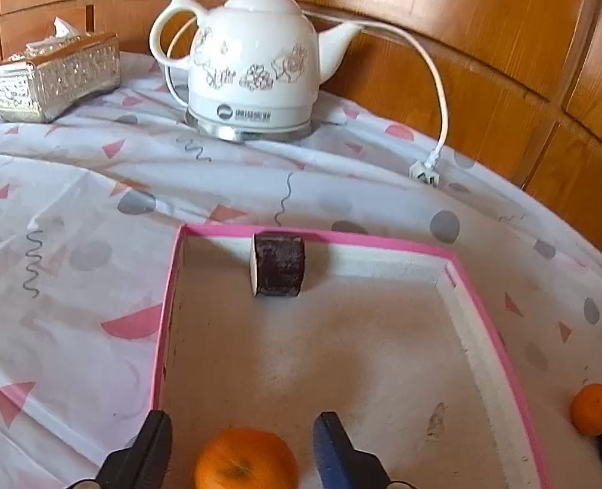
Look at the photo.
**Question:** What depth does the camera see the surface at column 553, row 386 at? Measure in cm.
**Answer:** Estimated at 22.6 centimeters.

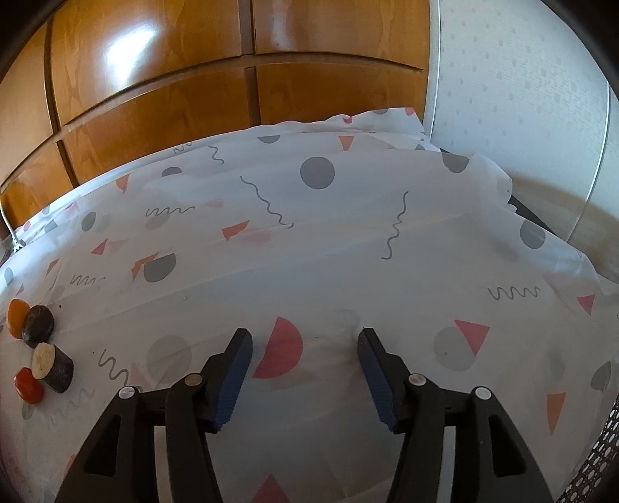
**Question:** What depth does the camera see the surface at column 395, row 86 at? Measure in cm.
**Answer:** Estimated at 36.2 centimeters.

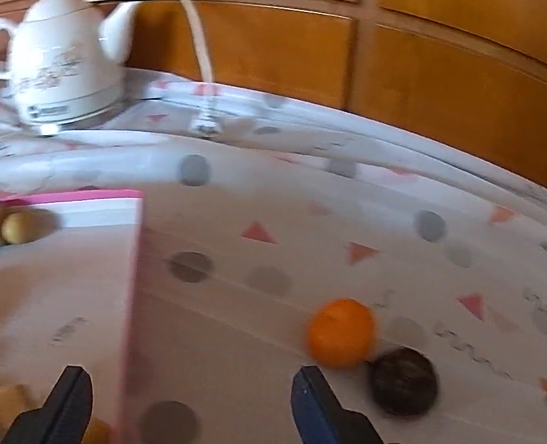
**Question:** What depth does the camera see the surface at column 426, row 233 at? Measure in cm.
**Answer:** Estimated at 34.7 centimeters.

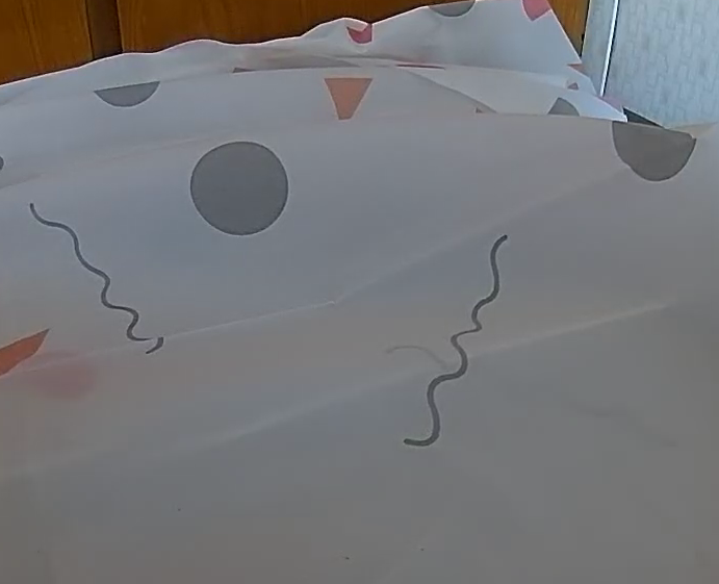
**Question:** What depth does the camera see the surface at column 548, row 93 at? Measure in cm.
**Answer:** Estimated at 33.8 centimeters.

